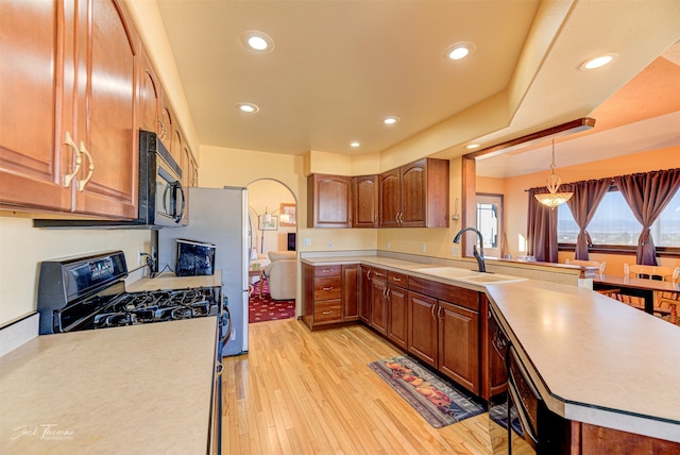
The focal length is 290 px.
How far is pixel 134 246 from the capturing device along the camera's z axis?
2.11 m

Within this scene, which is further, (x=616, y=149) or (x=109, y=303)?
(x=616, y=149)

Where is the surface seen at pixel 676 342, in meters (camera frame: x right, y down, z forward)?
(1.21, 0.41, 1.03)

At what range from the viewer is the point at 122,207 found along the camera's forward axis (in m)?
0.93

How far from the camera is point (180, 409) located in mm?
648

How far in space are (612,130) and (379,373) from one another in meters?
4.50

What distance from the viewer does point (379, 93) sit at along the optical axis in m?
2.24

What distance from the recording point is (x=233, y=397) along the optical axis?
221cm

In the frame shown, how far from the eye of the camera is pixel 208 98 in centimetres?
234

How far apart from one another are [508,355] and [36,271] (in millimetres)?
1888

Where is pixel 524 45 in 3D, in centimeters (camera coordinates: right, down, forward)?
(103, -101, 160)

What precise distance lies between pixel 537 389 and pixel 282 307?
4.22m

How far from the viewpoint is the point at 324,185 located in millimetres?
3900

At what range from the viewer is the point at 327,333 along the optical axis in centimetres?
353

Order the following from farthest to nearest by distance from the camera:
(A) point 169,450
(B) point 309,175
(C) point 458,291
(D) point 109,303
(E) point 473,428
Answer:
(B) point 309,175 > (C) point 458,291 > (E) point 473,428 > (D) point 109,303 > (A) point 169,450

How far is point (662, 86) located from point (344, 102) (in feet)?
9.53

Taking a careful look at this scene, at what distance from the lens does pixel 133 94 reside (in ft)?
3.54

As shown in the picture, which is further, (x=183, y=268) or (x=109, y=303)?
(x=183, y=268)

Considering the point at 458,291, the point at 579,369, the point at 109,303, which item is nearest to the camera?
the point at 579,369

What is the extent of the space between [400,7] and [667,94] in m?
3.19

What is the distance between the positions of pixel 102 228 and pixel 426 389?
2.41 metres

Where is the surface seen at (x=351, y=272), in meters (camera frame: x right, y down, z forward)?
(0.14, 0.58, 3.70)

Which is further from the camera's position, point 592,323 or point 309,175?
point 309,175
